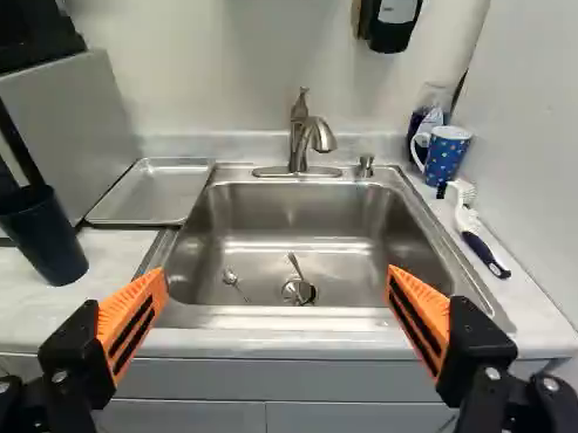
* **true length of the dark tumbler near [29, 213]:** 16.9 centimetres
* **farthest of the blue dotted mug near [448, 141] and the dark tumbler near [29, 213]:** The blue dotted mug
